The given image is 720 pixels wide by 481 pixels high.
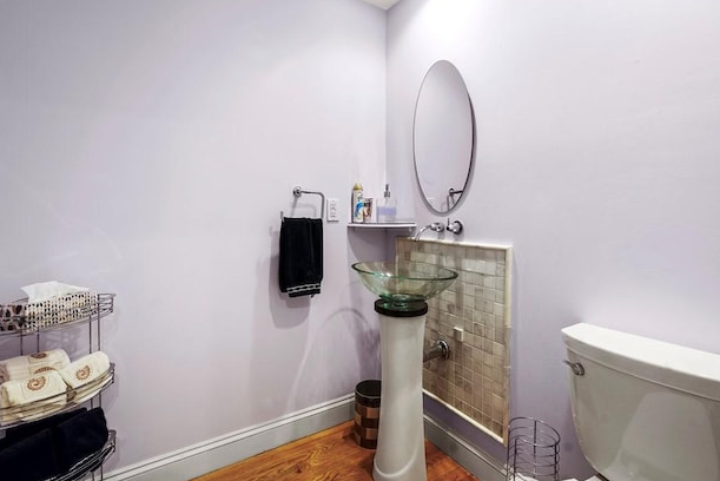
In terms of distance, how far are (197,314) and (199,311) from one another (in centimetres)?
1

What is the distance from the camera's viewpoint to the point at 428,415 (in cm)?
188

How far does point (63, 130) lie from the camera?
129cm

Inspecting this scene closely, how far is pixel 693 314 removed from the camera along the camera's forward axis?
96 cm

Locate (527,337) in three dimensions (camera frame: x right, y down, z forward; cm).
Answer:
(67, 39, 138)

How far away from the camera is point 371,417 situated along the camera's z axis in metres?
1.77

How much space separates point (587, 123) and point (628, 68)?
18 cm

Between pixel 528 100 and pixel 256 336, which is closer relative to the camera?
pixel 528 100

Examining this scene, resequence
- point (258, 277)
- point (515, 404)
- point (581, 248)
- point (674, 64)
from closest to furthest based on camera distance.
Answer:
point (674, 64)
point (581, 248)
point (515, 404)
point (258, 277)

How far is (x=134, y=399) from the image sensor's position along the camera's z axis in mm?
1440

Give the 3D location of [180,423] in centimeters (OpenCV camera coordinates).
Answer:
(-79, 81, 154)

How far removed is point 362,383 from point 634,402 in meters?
1.34

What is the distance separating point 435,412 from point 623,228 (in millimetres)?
1282

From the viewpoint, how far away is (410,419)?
4.86 feet

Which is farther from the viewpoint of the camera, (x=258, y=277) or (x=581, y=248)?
(x=258, y=277)

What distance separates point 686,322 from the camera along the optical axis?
38.4 inches

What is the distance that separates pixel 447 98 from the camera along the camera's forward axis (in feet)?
5.60

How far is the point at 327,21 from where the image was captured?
1871 millimetres

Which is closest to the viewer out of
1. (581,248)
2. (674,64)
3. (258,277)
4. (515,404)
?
(674,64)

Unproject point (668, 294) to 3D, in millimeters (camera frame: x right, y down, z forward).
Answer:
(900, 156, 1008)

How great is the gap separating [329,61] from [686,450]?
2039mm

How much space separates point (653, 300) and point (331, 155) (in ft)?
4.91
